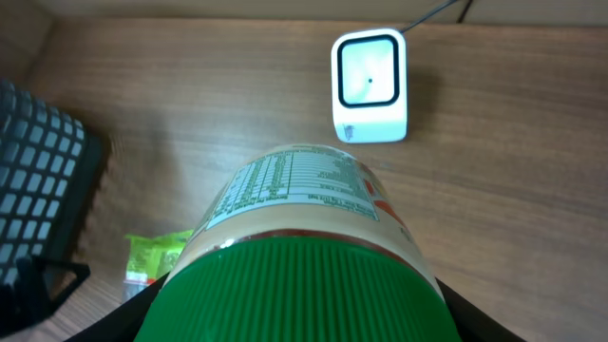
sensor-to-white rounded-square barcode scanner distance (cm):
37.0
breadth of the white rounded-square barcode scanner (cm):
8.8
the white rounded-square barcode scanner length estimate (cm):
13.7
